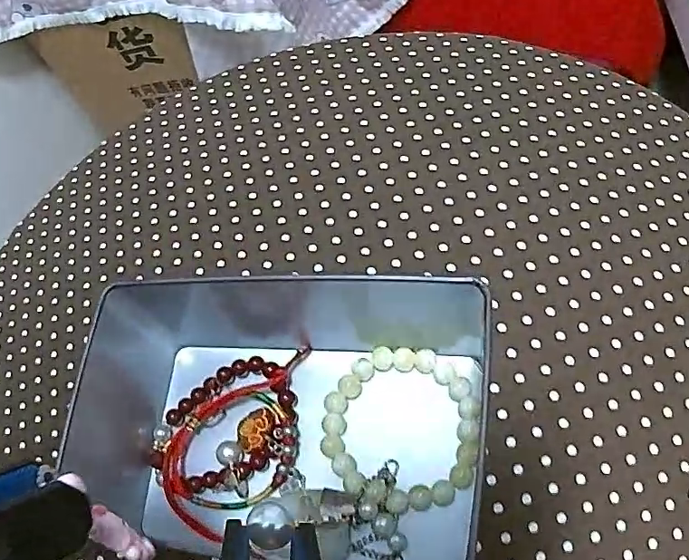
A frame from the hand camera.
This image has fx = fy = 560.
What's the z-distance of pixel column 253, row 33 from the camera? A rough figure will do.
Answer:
81 centimetres.
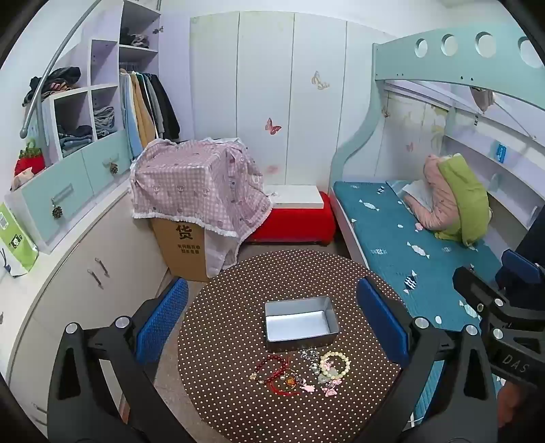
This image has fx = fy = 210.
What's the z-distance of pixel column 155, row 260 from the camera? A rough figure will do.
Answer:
117 centimetres.
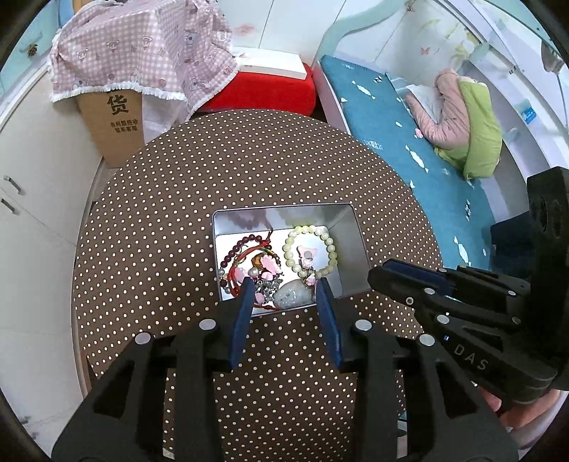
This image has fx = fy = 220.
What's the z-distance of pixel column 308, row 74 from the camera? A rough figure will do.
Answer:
107 centimetres.
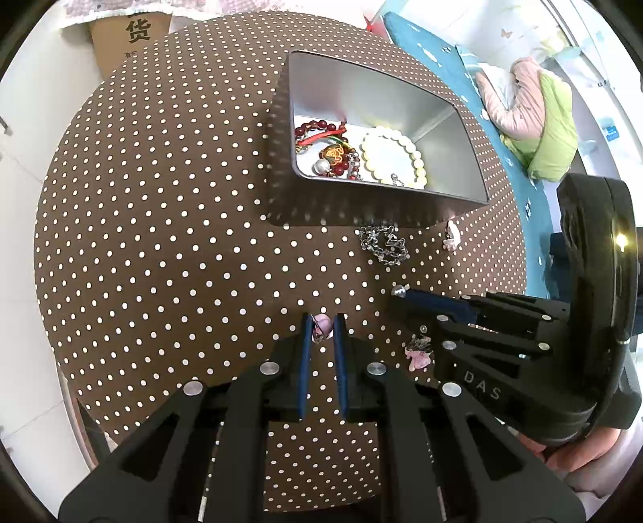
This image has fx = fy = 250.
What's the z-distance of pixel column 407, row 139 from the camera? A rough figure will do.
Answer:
20 centimetres.
